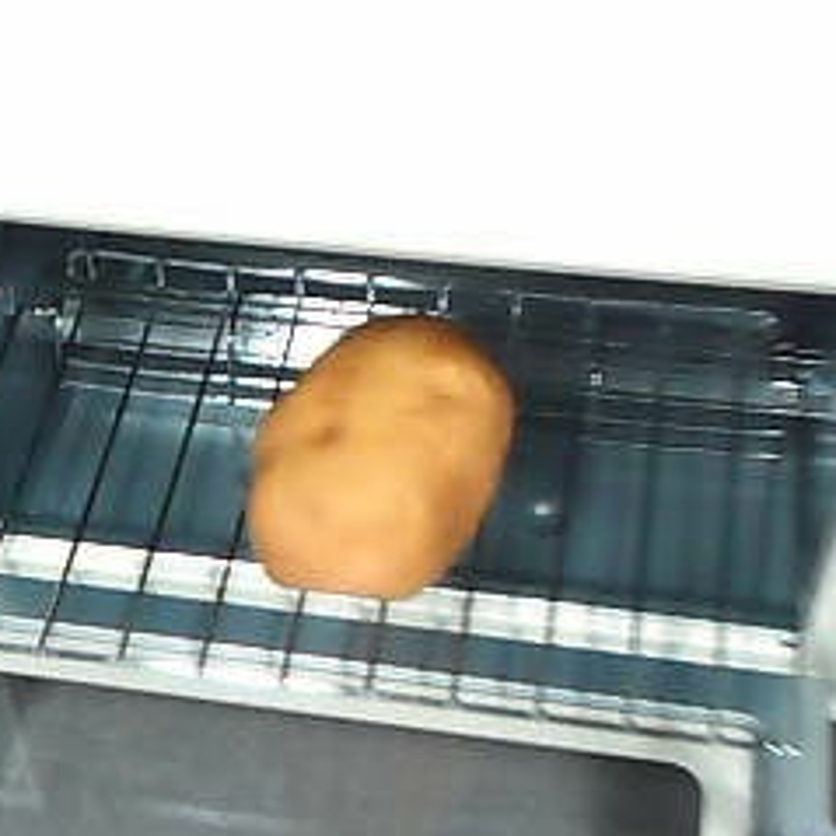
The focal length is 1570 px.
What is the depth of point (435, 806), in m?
0.48
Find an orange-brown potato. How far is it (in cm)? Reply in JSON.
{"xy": [379, 452], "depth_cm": 39.9}
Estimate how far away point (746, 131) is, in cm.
34.9
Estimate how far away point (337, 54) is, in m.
0.37
